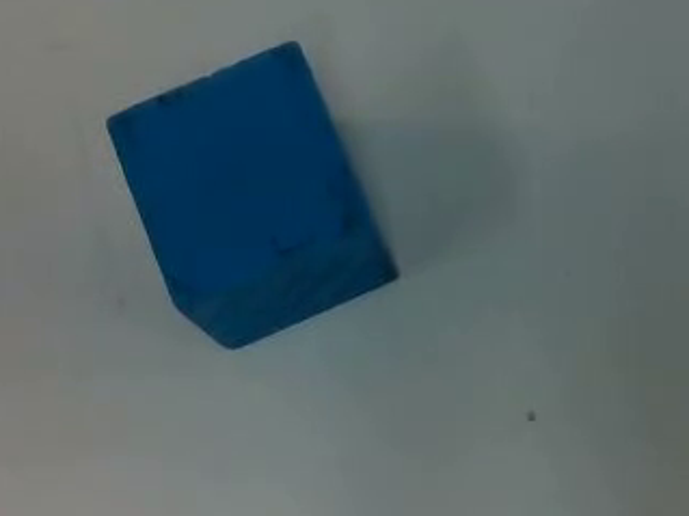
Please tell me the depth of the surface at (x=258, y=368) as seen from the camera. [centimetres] Somewhere near 34.5 centimeters.
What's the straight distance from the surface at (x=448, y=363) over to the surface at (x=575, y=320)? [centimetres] It's about 3.5 centimeters.
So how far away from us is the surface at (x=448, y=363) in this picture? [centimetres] The camera is 33.7 centimeters from the surface at (x=448, y=363).
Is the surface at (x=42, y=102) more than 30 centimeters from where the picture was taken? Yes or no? Yes
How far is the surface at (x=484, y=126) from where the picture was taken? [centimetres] About 35.5 centimeters.
